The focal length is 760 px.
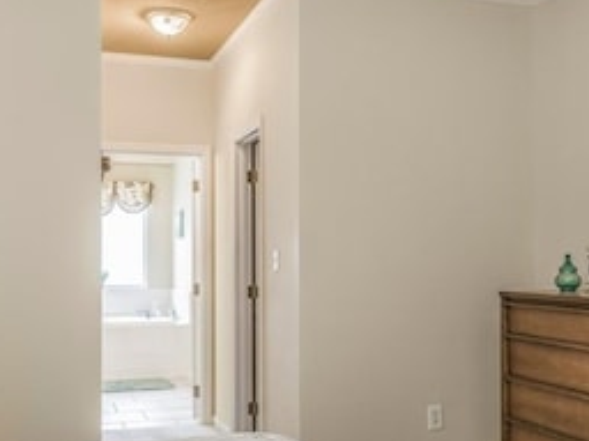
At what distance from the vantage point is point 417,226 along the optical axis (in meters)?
4.10

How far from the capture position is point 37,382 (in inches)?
134

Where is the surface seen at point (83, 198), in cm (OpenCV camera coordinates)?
(-99, -9, 356)

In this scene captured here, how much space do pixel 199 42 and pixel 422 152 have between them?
1.88m

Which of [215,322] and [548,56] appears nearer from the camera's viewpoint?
[548,56]

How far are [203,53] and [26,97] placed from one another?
211 cm

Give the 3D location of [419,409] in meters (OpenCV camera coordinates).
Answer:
(0.68, 1.03, 4.02)

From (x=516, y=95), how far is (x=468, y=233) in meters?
0.85

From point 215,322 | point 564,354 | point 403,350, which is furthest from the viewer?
point 215,322

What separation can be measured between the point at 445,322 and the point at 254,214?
154cm

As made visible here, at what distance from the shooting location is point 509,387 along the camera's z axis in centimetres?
380

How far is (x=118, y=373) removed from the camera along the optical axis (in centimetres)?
785

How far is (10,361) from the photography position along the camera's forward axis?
3380mm

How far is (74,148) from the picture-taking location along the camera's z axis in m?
3.57

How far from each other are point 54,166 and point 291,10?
4.89 ft

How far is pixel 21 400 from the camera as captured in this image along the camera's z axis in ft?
11.1

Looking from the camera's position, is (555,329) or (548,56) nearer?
(555,329)

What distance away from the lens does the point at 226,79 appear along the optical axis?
5313 mm

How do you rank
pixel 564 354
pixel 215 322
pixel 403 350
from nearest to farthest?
1. pixel 564 354
2. pixel 403 350
3. pixel 215 322

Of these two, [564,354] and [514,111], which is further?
[514,111]

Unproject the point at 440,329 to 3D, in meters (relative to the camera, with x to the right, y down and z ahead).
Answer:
(0.79, 0.60, 4.10)

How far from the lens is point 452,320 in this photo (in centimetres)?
412

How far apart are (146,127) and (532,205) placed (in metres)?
2.71
